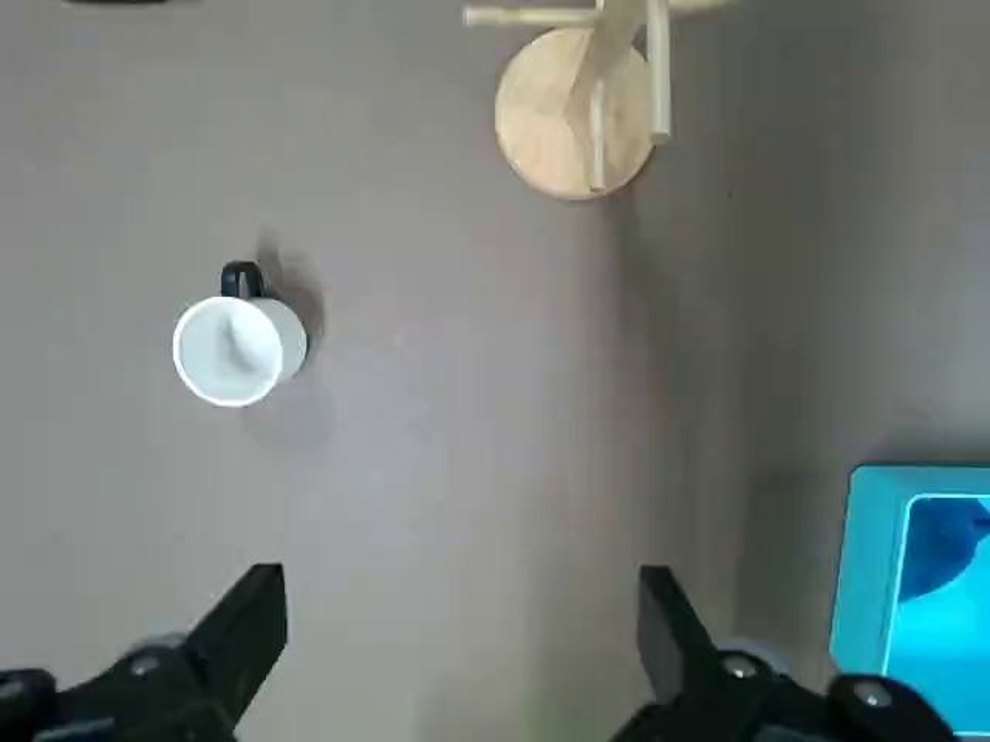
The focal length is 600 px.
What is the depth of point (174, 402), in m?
0.61
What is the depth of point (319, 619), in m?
0.66
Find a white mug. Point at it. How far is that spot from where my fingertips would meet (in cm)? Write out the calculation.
Where the fingertips would meet: at (465, 574), depth ≈ 15.6 cm
White mug: at (238, 343), depth ≈ 60.3 cm
Forward = object depth - fingertip depth = 60.3 - 15.6 = 44.7 cm
Right of the fingertips ≈ -25.2 cm
Down from the fingertips ≈ -8.7 cm
Straight-line distance = √(forward² + right² + down²) = √(44.7² + (-25.2)² + (-8.7)²) = 52.0 cm
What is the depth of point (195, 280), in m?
0.59
